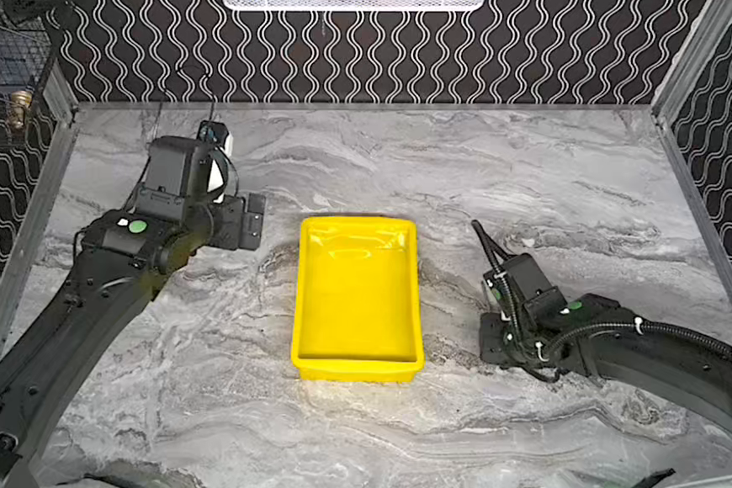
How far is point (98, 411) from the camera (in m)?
0.870
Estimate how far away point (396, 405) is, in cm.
86.5
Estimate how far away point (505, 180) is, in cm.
112.2
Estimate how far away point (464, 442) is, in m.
0.842
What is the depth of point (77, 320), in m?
0.495
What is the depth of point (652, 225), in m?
1.060
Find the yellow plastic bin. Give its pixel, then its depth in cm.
(358, 316), 93.0 cm
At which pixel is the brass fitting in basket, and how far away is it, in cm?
(20, 98), 82.9 cm
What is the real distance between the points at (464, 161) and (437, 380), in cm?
42.1
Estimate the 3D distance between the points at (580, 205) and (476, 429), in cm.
44.4
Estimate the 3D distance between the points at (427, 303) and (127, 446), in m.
0.471
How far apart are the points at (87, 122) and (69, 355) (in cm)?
82.5
